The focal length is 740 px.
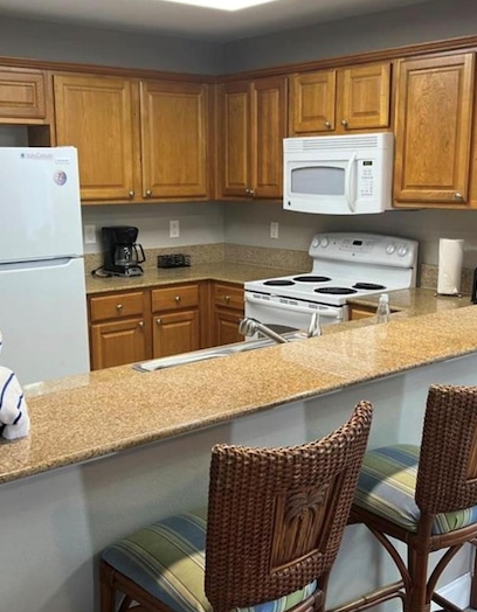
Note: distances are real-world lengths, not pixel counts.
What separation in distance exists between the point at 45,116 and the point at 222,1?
4.70 ft

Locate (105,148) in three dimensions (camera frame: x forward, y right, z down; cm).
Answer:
(447, -80, -95)

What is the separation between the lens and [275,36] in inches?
191

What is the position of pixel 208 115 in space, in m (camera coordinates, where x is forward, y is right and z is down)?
(4.96, -0.20, -1.28)

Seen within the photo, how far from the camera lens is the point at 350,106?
4.12 meters

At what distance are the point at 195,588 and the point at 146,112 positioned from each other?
3701 mm

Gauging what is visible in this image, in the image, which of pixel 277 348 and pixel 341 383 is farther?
pixel 277 348

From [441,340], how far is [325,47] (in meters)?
2.82

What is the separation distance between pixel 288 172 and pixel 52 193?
143 centimetres

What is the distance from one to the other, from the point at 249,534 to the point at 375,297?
8.95ft

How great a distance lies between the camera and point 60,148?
3.82m

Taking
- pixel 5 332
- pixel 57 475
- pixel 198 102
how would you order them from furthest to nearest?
1. pixel 198 102
2. pixel 5 332
3. pixel 57 475

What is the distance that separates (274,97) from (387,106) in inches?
34.4

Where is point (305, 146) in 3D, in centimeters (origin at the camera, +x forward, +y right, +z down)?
(430, 39, -93)

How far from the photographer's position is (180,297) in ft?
15.3

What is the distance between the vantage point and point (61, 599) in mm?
1576

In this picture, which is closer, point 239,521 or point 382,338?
point 239,521

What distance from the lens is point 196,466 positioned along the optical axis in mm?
1794

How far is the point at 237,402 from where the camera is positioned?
66.2 inches

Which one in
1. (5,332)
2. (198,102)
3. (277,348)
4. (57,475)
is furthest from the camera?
(198,102)

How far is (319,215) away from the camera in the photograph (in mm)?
4866

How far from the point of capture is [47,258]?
3.81m

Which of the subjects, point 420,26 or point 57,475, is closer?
point 57,475
